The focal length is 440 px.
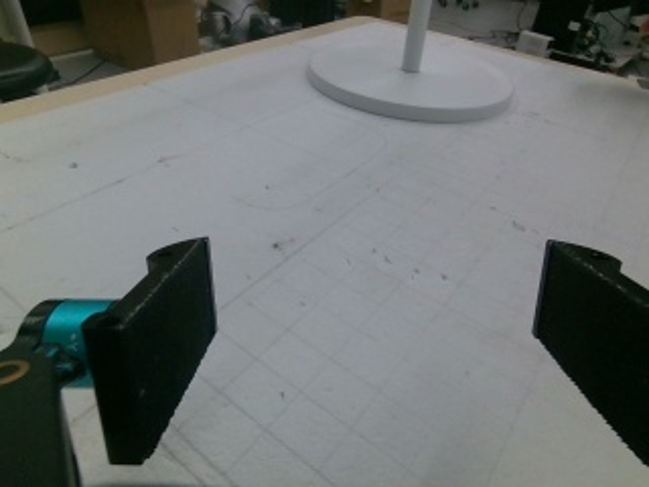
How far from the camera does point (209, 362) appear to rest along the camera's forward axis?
0.583 feet

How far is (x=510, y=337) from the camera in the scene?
197mm

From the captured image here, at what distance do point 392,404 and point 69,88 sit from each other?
1.257 feet

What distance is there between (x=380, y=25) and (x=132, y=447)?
69.3 cm

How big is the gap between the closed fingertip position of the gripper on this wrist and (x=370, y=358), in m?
0.082

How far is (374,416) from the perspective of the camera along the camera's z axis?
16.4 cm

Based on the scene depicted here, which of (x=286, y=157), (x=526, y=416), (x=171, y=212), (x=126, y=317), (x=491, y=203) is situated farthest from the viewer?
(x=286, y=157)

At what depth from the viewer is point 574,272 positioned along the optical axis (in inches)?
3.56

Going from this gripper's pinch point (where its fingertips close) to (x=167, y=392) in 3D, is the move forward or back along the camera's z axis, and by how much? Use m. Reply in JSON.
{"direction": "back", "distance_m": 0.032}

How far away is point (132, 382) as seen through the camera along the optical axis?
0.231ft

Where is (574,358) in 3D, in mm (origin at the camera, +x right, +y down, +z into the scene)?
(52, 24, 90)

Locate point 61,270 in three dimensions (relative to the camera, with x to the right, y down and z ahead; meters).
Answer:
(-0.126, 0.013, 0.212)

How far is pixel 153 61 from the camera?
209.1 centimetres

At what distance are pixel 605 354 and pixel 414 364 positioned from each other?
0.352 feet

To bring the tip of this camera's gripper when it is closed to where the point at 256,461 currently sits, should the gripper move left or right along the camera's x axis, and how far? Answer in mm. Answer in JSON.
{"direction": "left", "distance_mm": 35}

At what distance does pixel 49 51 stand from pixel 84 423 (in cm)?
265.0

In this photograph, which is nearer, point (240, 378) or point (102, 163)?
point (240, 378)

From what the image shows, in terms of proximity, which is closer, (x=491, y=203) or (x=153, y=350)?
(x=153, y=350)

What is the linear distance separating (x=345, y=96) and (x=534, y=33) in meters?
3.043

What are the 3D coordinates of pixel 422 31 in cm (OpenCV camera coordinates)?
(9.5, -20.5, 42.2)

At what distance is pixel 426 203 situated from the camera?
0.278 metres

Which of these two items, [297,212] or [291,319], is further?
[297,212]

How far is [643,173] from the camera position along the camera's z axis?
1.090 feet

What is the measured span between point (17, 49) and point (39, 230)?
3.558 ft

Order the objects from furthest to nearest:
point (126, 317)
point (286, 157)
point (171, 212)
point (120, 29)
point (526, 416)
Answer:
point (120, 29)
point (286, 157)
point (171, 212)
point (526, 416)
point (126, 317)

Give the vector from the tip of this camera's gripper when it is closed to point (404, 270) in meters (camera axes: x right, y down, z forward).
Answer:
(0.030, 0.007, 0.115)

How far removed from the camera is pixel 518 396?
6.86 inches
